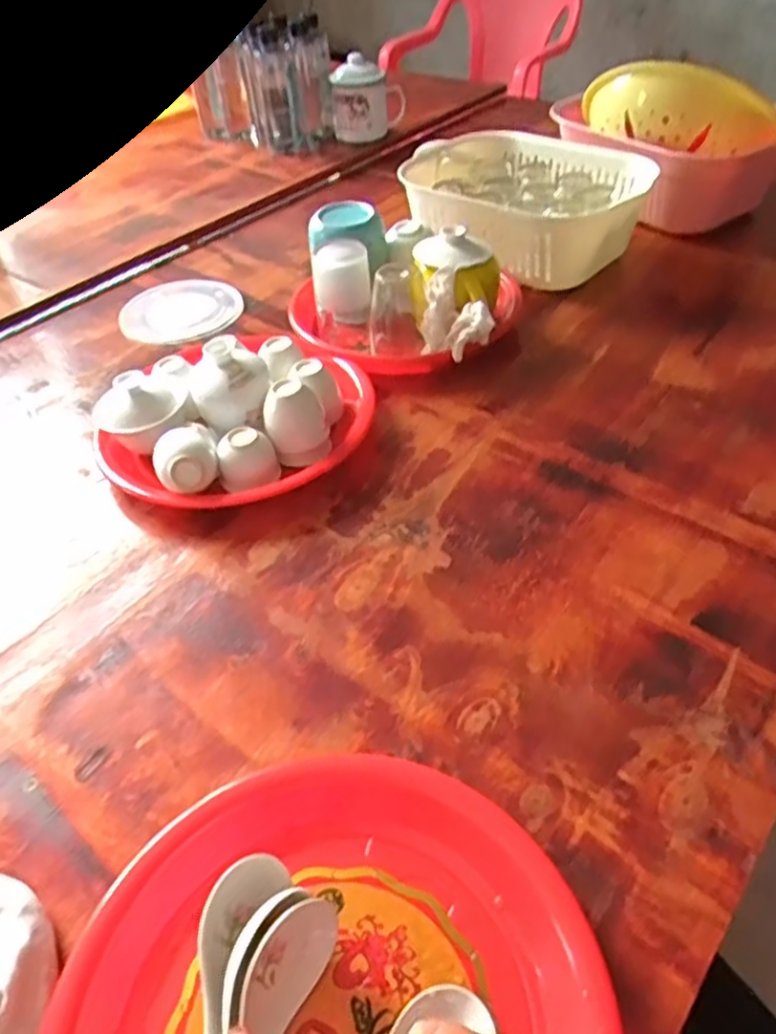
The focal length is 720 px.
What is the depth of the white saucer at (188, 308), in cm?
83.5
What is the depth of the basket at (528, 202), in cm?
85.9
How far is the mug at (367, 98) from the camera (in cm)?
116.1
